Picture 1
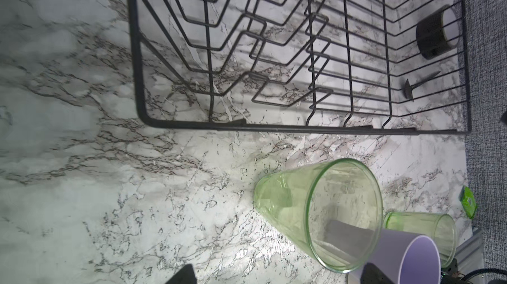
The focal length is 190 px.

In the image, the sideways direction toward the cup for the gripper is right.
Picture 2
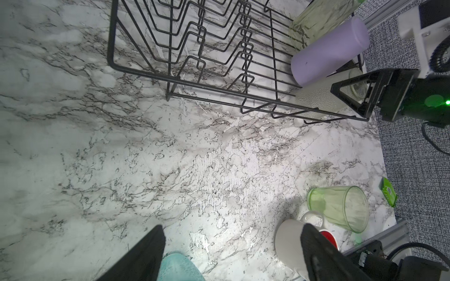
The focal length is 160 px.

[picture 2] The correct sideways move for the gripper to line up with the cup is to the right.
